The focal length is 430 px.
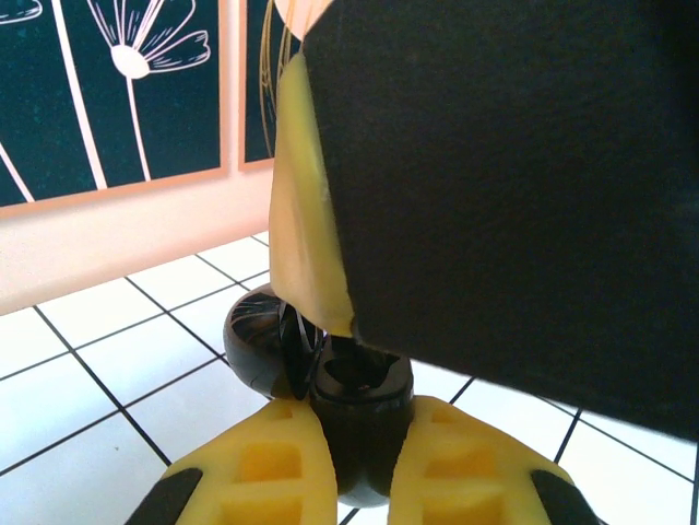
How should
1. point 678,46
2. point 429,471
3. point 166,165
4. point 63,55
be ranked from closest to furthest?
1. point 678,46
2. point 429,471
3. point 63,55
4. point 166,165

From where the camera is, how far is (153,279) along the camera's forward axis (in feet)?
1.778

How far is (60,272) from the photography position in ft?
1.607

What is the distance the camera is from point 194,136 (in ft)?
1.837

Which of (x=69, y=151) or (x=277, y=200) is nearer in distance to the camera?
(x=277, y=200)

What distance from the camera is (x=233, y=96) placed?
1.906ft

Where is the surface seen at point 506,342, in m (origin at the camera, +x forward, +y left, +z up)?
(0.037, -0.014, -0.007)

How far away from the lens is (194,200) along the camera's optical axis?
0.597 metres

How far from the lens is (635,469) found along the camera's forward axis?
37.6 centimetres

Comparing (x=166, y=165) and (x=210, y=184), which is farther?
(x=210, y=184)

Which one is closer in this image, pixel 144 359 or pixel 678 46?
pixel 678 46

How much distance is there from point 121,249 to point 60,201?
0.310ft

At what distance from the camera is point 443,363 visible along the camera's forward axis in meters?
0.041

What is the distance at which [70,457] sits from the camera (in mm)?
322

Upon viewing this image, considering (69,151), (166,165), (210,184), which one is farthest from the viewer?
(210,184)

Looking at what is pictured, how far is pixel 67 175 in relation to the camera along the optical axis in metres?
0.457

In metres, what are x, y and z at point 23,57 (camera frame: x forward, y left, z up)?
(0.392, 0.296, 0.190)

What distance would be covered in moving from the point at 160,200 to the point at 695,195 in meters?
0.593

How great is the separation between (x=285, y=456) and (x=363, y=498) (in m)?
0.025

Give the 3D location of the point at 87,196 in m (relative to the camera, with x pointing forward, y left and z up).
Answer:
(0.483, 0.292, 0.077)

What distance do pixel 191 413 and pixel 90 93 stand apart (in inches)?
13.47

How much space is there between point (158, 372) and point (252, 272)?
0.206 m
